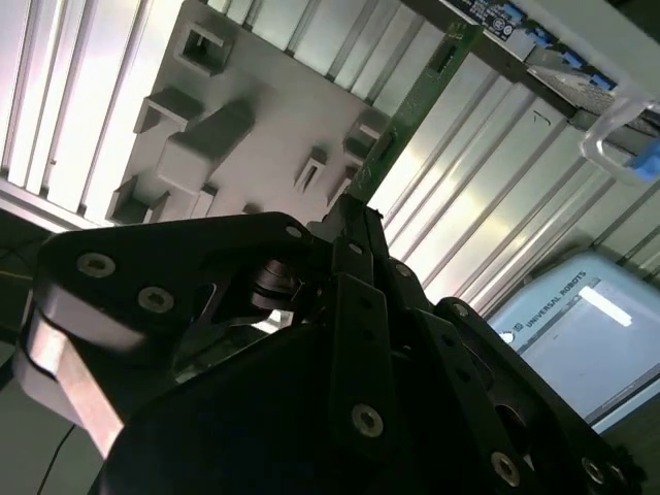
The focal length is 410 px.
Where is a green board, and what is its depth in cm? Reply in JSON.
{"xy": [461, 36], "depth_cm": 16.6}
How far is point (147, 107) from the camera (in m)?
0.327
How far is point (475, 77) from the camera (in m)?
0.345
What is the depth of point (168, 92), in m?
0.345
